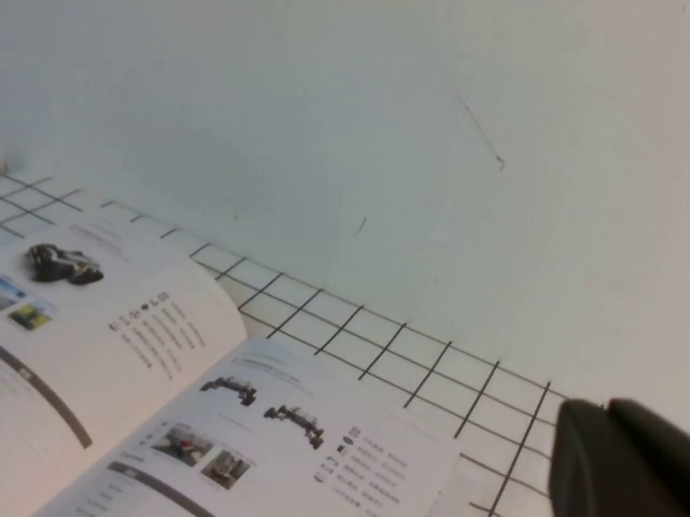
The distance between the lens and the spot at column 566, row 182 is 0.513 metres.
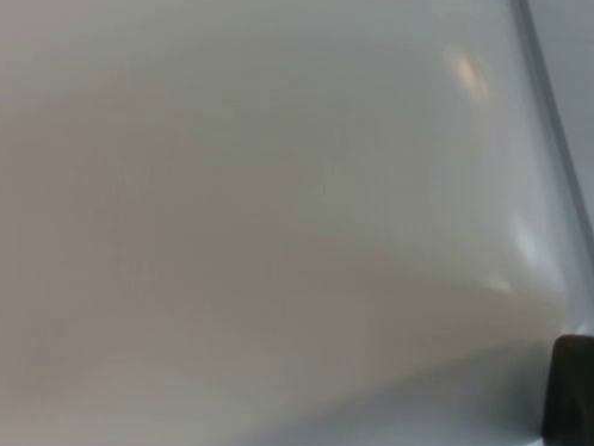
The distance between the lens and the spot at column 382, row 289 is 0.124 metres.
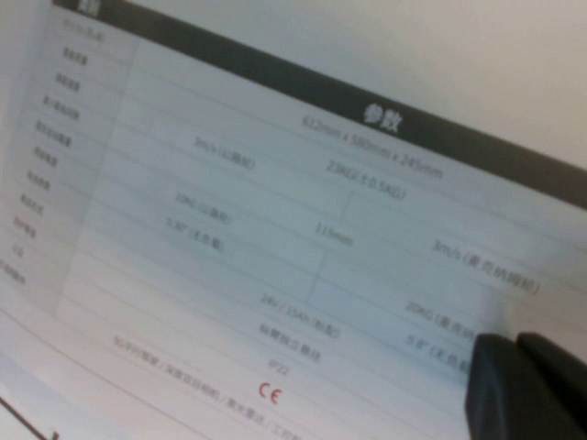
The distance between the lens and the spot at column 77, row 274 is 0.168 metres.
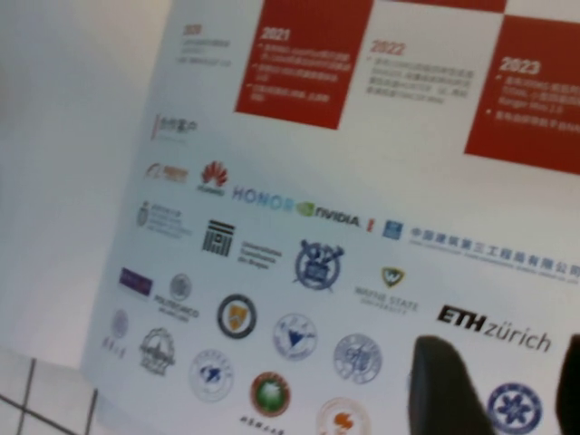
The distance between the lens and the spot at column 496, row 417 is 0.190 metres.
